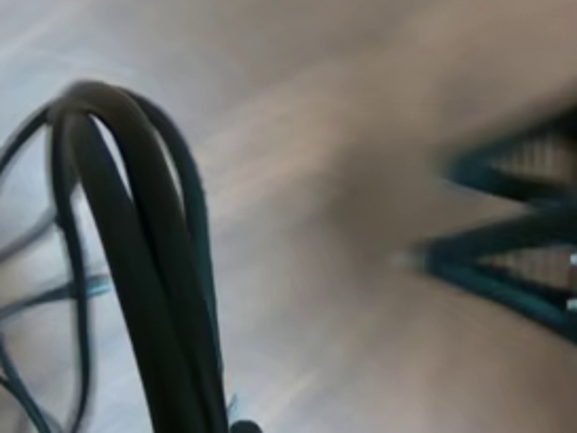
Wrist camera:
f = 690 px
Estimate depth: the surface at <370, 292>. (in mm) It's roughly 480 mm from the lens.
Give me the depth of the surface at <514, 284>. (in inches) 11.2 in from the camera.
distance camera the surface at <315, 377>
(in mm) Roughly 461 mm.
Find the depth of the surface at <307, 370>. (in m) I'd say 0.459 m.
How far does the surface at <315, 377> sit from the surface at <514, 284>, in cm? approx 20.7 cm
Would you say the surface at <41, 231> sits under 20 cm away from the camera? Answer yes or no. no
